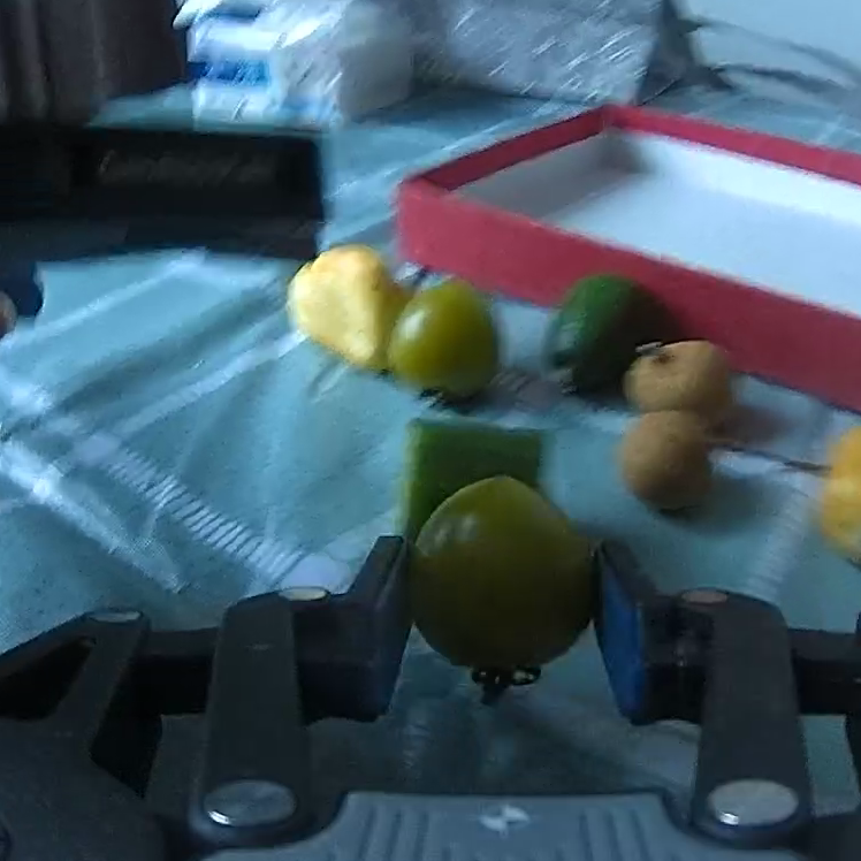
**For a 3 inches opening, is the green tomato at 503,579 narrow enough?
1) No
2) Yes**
2

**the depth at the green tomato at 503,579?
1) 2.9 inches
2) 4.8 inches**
2

